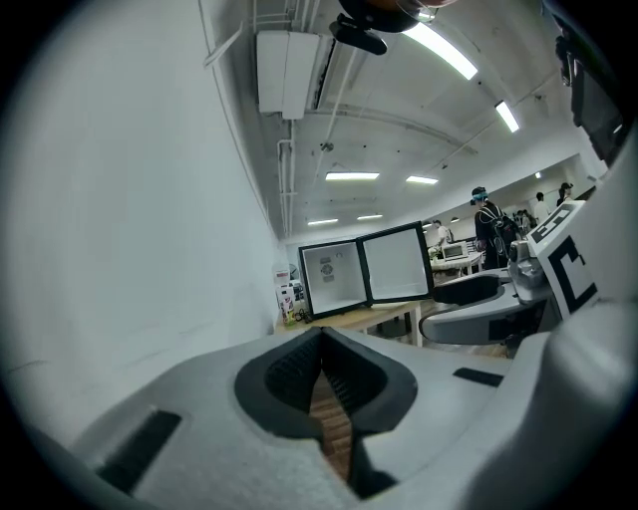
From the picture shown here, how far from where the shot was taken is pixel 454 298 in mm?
159

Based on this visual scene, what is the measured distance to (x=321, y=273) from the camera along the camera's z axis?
1203mm

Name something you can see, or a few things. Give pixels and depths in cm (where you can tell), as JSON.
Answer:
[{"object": "small fridge", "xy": [334, 279], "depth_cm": 121.9}, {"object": "table", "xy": [375, 315]}, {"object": "wall", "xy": [131, 230]}]

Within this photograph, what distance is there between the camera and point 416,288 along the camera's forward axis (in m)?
0.818

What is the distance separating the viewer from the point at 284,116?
143.0cm

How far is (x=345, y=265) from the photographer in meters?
1.247

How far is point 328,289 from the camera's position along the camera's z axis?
120.1cm

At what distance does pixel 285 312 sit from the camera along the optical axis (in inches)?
36.22

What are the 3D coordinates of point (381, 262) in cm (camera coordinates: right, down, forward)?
(40.9, 6.0, 94.3)

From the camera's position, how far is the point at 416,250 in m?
0.816
